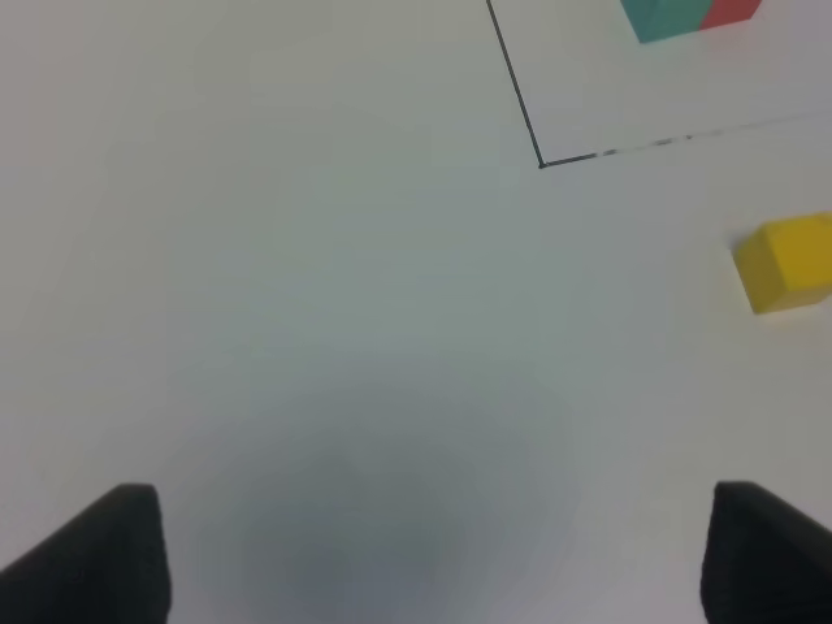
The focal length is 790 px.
How far left/right, up/down and in/out from the fingertips is the teal-green cube @ [663, 22]? Round it. Don't use digits.

fifteen centimetres to the right / five centimetres up / forty-two centimetres forward

gripper pushed 49 centimetres where it points... still short of the yellow cube @ [784, 263]? Yes or no?

no

Which way is the yellow cube @ [784, 263], left or right of the gripper jaws?

right

